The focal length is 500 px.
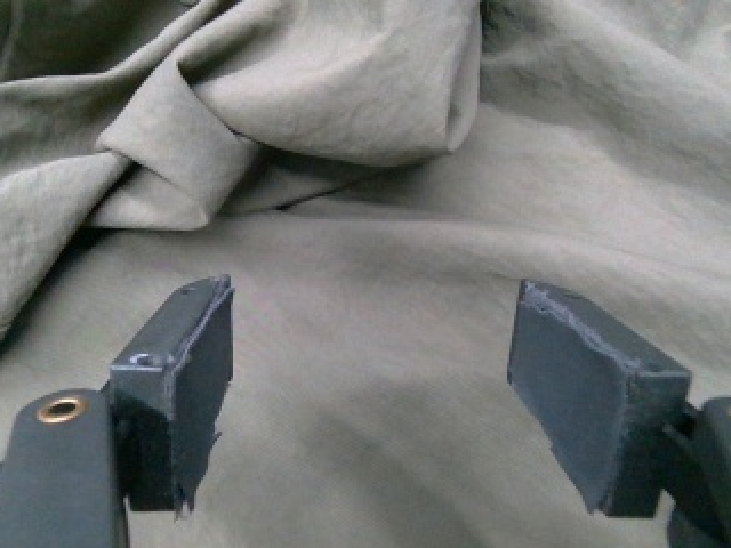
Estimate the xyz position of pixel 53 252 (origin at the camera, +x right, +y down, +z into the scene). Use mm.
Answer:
(-87, -6, 131)

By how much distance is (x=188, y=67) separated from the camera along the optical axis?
0.424 feet

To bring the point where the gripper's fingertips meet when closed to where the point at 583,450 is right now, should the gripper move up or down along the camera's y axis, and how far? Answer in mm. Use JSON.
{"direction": "down", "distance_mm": 21}

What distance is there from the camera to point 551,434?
0.09 metres

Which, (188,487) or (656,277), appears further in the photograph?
(656,277)

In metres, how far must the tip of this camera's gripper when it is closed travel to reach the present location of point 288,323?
0.05

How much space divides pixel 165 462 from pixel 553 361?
0.06m

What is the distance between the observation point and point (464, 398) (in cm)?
14.0

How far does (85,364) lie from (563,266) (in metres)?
0.15

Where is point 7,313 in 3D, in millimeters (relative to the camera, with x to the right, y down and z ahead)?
(-100, 11, 131)

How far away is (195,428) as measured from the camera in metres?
0.07

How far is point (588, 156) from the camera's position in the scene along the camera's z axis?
18.5 centimetres

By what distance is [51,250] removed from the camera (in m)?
0.13

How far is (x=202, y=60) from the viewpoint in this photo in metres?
0.13

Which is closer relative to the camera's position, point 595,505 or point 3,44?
point 595,505

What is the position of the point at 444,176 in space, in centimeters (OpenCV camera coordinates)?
(2.8, -3.5, 18.2)

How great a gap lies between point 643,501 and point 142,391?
0.07 metres

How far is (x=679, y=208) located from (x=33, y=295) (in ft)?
0.71

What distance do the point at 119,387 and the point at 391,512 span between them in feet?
0.28

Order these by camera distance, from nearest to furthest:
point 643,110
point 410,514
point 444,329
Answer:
point 410,514
point 444,329
point 643,110

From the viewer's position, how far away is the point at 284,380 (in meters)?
0.14

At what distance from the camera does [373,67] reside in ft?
0.40

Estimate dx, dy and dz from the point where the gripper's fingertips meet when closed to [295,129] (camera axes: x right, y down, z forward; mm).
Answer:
(-17, -43, 13)

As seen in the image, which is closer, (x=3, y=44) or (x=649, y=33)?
(x=3, y=44)

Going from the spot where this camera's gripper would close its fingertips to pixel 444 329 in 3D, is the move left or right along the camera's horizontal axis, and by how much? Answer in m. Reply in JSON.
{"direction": "right", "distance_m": 0.024}

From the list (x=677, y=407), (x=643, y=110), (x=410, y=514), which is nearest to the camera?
(x=677, y=407)

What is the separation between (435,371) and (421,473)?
0.03m
